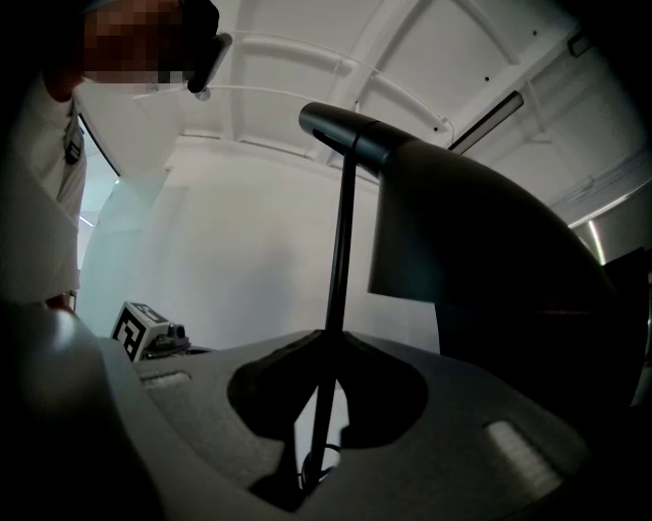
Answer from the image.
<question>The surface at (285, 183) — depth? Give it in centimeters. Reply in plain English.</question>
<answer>The depth at the surface at (285, 183) is 195 cm.</answer>
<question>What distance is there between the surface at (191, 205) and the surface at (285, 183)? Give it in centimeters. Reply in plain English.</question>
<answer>The surface at (191, 205) and the surface at (285, 183) are 124 cm apart.</answer>
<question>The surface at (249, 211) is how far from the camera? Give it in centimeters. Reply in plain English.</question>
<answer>As far as I can tell, the surface at (249, 211) is 164 cm from the camera.</answer>
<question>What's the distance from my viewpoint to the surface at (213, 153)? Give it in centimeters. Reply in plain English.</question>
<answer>The surface at (213, 153) appears at a camera distance of 175 cm.</answer>
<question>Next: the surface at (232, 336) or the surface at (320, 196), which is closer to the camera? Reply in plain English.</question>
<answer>Checking the surface at (232, 336) against the surface at (320, 196), the one with less depth is the surface at (232, 336).</answer>
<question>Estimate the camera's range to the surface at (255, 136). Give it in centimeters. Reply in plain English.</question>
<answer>Relative to the camera, the surface at (255, 136) sits at a depth of 193 cm.</answer>
